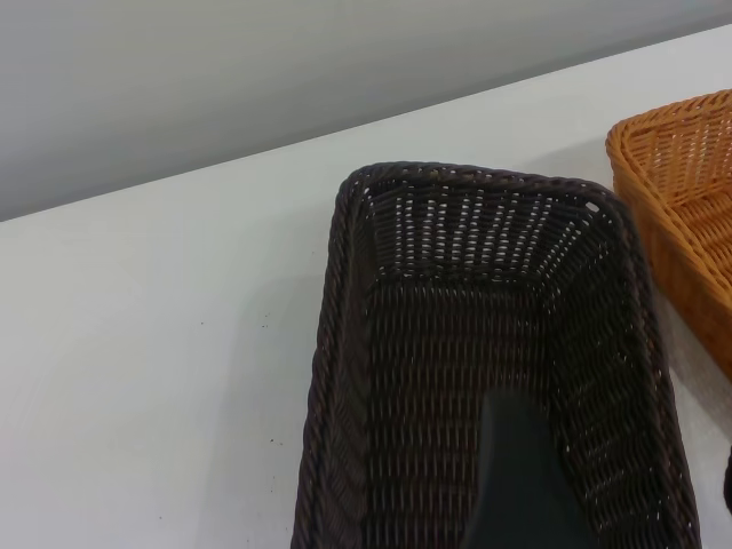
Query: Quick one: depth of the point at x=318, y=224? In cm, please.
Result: 58.2 centimeters
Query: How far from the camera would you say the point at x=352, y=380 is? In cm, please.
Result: 44.4 centimeters
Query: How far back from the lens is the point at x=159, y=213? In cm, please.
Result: 58.3 centimeters
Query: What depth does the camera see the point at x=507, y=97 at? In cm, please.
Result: 68.6 centimeters
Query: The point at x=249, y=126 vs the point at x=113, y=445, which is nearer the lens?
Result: The point at x=113, y=445
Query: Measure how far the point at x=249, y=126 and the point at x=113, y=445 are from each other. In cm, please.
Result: 33.4 centimeters
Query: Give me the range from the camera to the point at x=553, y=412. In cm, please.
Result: 48.5 centimeters
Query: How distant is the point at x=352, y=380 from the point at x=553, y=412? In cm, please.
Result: 14.5 centimeters
